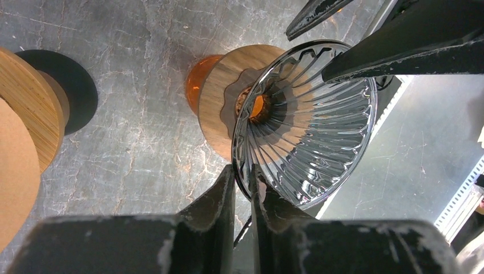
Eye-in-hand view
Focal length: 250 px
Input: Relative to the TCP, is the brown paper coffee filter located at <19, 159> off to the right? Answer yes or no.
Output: No.
